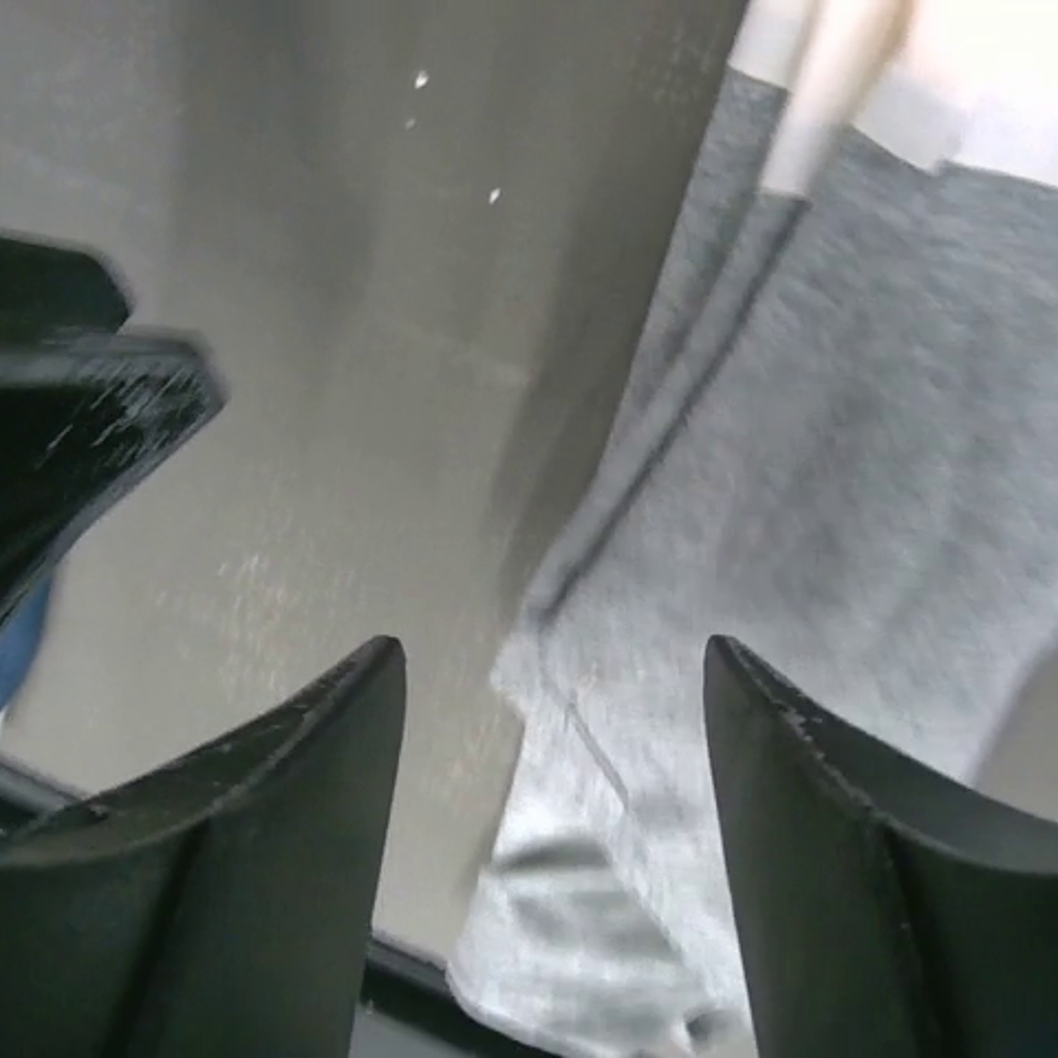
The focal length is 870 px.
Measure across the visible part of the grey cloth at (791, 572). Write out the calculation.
True span ≈ 9.4 cm
Opposite edges: (608, 449), (1002, 715)
Apparent span = sqrt((1002 - 608)^2 + (715 - 449)^2) = 475 px
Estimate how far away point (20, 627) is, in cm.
22.5
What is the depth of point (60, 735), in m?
0.249
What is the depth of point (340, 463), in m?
0.181
